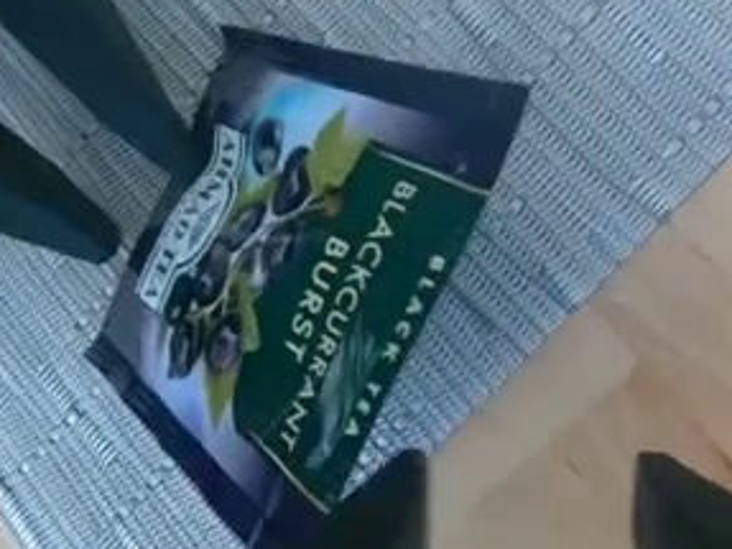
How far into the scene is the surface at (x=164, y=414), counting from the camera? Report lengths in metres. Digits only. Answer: 0.148
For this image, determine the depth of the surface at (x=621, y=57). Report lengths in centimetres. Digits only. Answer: 12.5
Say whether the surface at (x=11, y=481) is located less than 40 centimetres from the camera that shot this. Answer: Yep
